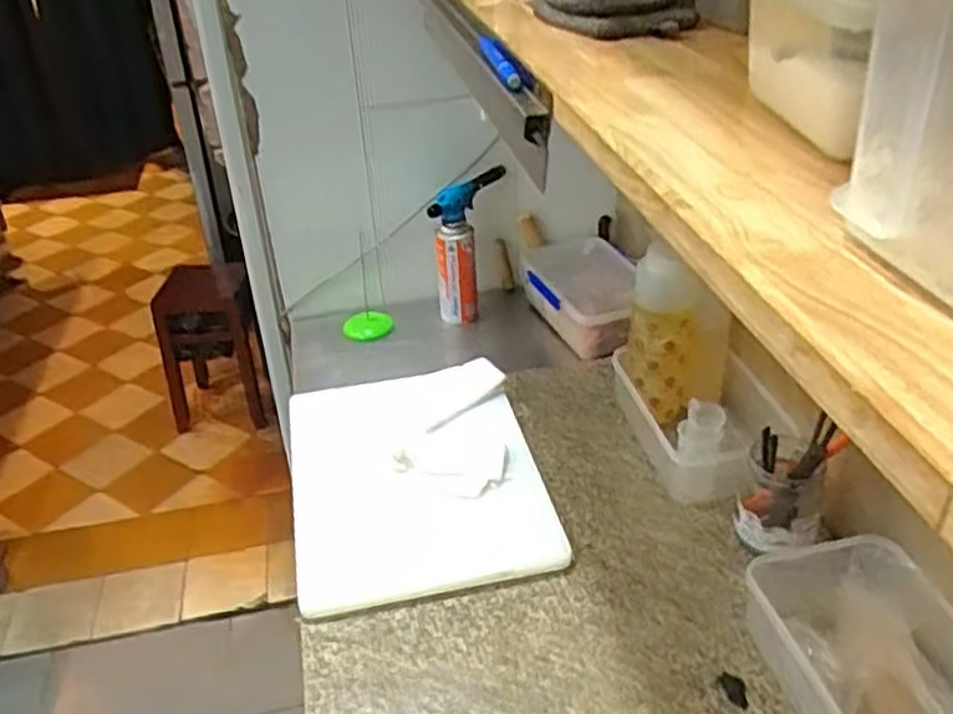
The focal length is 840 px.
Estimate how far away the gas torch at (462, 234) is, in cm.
146.7
